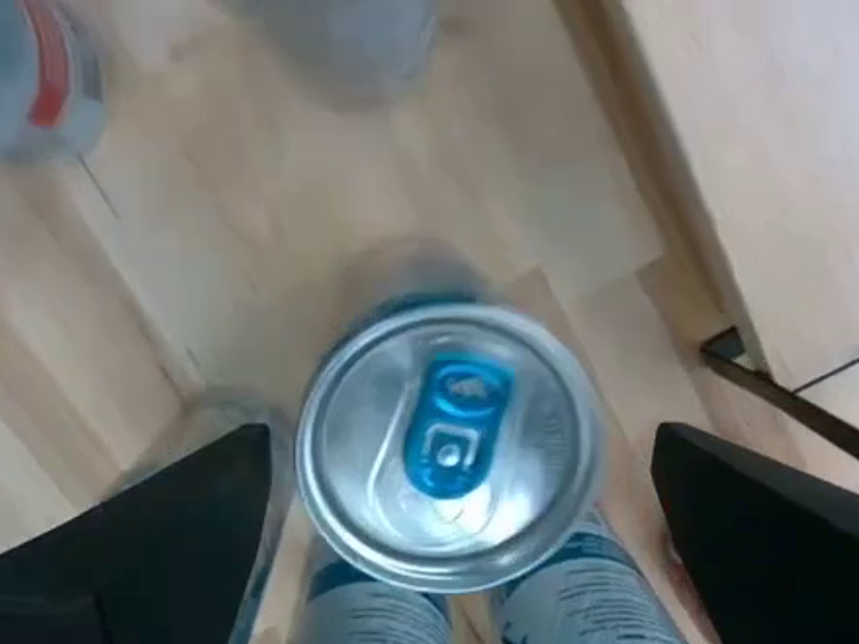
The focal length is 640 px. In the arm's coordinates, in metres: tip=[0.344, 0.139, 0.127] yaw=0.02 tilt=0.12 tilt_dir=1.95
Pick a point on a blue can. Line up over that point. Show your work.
Blue can: at (447, 449)
Going straight down, the gripper lands at: (478, 455)
Error right in the image ~ -0.005 m
Error up in the image ~ 0.003 m
Image right, in the arm's axes = (cos(yaw), sin(yaw)) = (cos(0.02), sin(0.02)) = (1.000, 0.020)
Image up, in the arm's axes = (-sin(yaw), cos(yaw)) = (-0.020, 1.000)
Move = error right * image right + error up * image up = -0.005 * (1.000, 0.020) + 0.003 * (-0.020, 1.000) = (-0.005, 0.003) m
Target = tip + move = (0.344, 0.139) + (-0.005, 0.003) = (0.339, 0.142) m
Distance to move = sqrt((-0.005)**2 + 0.003**2) = 0.006 m
Lined up to begin with (within 0.02 m)? 0.006 < 0.02, so yes
